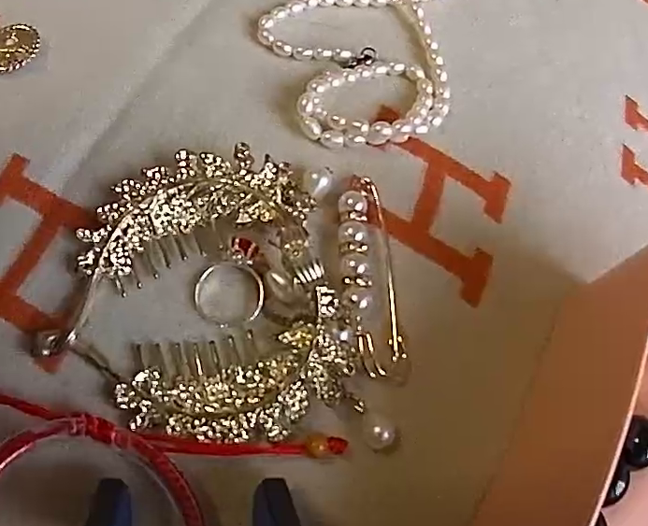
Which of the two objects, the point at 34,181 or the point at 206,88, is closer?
the point at 34,181

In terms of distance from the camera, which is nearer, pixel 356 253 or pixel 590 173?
pixel 356 253

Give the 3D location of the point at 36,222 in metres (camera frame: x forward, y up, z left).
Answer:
(0.135, 0.012, 0.074)

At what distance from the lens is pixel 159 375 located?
5.00 inches

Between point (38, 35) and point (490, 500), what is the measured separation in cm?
18.9

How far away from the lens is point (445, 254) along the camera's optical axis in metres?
0.15

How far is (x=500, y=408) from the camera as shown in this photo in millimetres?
143

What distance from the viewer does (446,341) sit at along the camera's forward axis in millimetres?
146

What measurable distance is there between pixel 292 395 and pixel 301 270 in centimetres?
3.1

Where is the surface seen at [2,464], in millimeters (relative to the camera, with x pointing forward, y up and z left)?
(111, -46, 73)

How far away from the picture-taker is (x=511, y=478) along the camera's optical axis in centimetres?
12.7

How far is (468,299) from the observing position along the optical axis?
0.15 meters

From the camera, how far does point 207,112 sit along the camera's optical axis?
0.16m

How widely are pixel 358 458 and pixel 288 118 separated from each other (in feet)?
0.31

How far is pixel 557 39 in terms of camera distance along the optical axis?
0.20 metres

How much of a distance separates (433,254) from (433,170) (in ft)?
0.09

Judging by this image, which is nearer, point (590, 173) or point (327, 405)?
point (327, 405)
